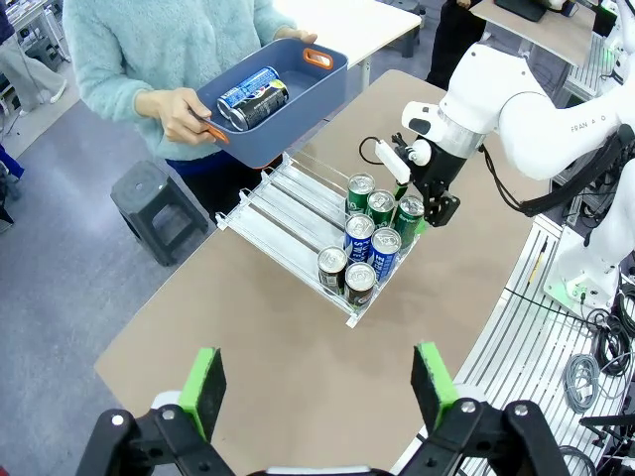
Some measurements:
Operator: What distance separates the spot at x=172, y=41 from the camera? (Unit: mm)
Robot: ~601 mm
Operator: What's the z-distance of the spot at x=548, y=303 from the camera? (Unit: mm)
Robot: ~806 mm
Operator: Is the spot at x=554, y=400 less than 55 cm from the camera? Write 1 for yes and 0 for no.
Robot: 0
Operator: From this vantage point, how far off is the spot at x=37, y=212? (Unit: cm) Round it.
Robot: ~198 cm
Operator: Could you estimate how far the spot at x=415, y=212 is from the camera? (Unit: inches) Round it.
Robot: ~24 in
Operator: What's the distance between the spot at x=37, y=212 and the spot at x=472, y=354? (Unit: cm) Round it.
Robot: ~270 cm
